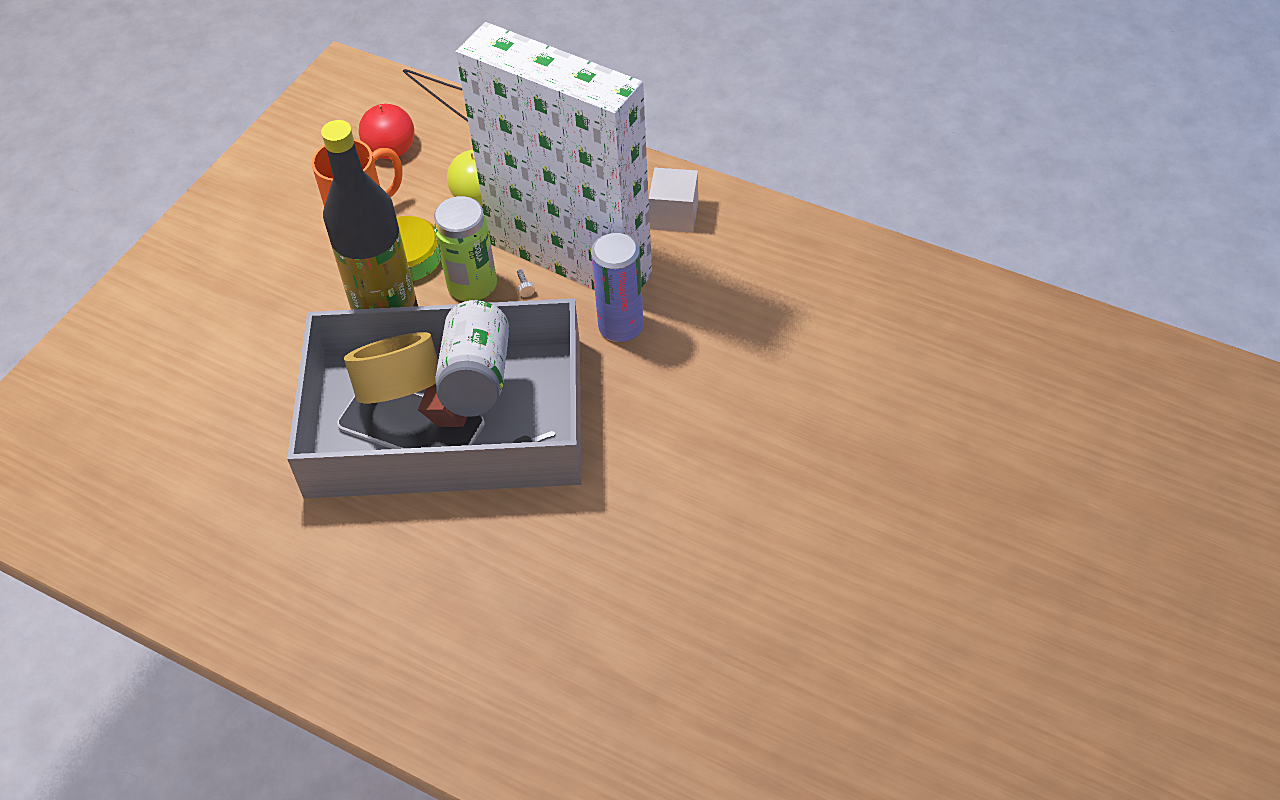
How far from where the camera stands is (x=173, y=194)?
10.175ft

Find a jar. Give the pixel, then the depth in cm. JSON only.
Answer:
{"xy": [472, 358], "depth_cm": 149.2}

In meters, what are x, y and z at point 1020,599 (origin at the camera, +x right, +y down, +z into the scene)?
(0.382, 0.200, 1.452)

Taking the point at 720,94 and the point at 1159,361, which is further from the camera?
the point at 720,94

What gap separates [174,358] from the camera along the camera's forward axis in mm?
1683

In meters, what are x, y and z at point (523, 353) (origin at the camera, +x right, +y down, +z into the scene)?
(-0.134, -0.053, 1.664)

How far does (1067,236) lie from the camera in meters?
2.931

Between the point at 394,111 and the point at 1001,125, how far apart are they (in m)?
1.715

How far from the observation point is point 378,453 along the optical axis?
149.8 cm

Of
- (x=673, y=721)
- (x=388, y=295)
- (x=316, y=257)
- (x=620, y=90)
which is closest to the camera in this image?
(x=673, y=721)

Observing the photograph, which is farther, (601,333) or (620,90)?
(601,333)

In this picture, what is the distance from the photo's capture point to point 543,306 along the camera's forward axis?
5.302ft

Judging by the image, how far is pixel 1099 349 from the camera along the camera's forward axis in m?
1.639

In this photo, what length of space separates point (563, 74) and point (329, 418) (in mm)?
462

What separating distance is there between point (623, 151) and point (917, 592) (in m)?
0.548

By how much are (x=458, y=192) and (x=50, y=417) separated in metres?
0.540

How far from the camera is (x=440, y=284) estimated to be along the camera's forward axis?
1.736 meters

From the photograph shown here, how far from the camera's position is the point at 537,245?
67.61 inches
